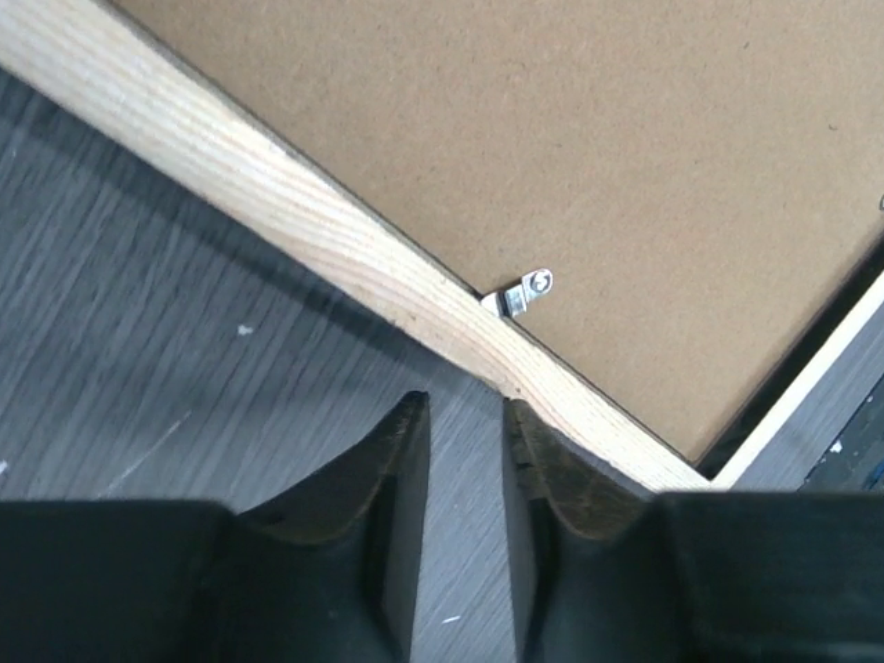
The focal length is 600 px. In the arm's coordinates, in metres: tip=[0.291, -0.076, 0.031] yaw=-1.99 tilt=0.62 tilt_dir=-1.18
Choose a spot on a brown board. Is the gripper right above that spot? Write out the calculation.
Brown board: pixel (658, 148)
Going straight down, the gripper lands at: (434, 373)
Gap right in the picture ~ 0.060 m
Gap up in the picture ~ 0.057 m
Picture right, in the arm's axes = (cos(yaw), sin(yaw)) = (cos(-1.99), sin(-1.99)) = (-0.407, -0.913)
Picture up, in the arm's axes = (-sin(yaw), cos(yaw)) = (0.913, -0.407)
Move = gap right * picture right + gap up * picture up = 0.060 * (-0.407, -0.913) + 0.057 * (0.913, -0.407) = (0.028, -0.078) m
Goal = tip + move = (0.291, -0.076) + (0.028, -0.078) = (0.319, -0.154) m
Length of the move = sqrt(0.028**2 + (-0.078)**2) = 0.083 m
Lined up (within 0.02 m)? 0.083 >= 0.02, so no
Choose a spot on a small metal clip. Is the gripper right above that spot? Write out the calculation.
Small metal clip: pixel (508, 300)
Going straight down, the gripper lands at: (434, 373)
Gap right in the picture ~ 0.016 m
Gap up in the picture ~ 0.023 m
Picture right, in the arm's axes = (cos(yaw), sin(yaw)) = (cos(-1.99), sin(-1.99)) = (-0.407, -0.913)
Picture up, in the arm's axes = (-sin(yaw), cos(yaw)) = (0.913, -0.407)
Move = gap right * picture right + gap up * picture up = 0.016 * (-0.407, -0.913) + 0.023 * (0.913, -0.407) = (0.014, -0.024) m
Goal = tip + move = (0.291, -0.076) + (0.014, -0.024) = (0.305, -0.100) m
Length of the move = sqrt(0.014**2 + (-0.024)**2) = 0.028 m
Lined up (within 0.02 m)? 0.028 >= 0.02, so no
